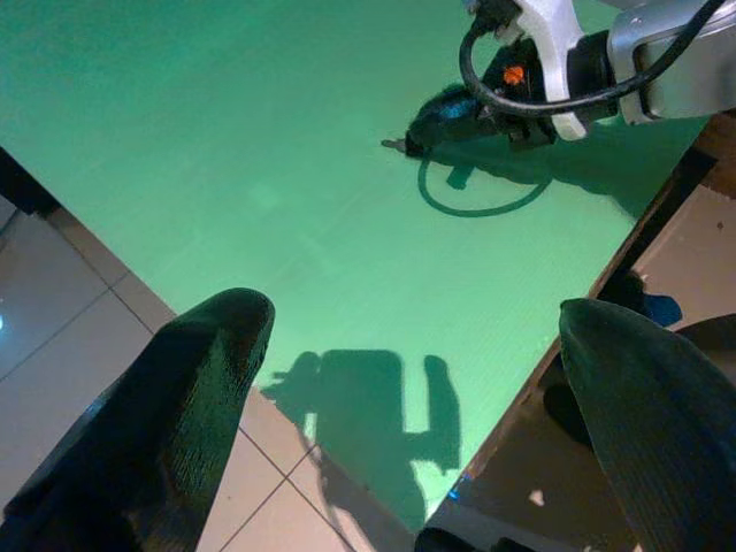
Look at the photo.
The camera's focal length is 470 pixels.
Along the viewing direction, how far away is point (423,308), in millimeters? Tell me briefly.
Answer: The estimated depth of point (423,308) from the camera is 299 millimeters.
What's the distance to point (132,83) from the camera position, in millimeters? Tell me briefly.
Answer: Point (132,83) sits 396 millimeters from the camera.
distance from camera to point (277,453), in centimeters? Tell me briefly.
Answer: The distance from the camera to point (277,453) is 78.0 centimeters.
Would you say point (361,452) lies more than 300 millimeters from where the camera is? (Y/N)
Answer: N.
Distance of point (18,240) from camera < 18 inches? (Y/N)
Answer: N.
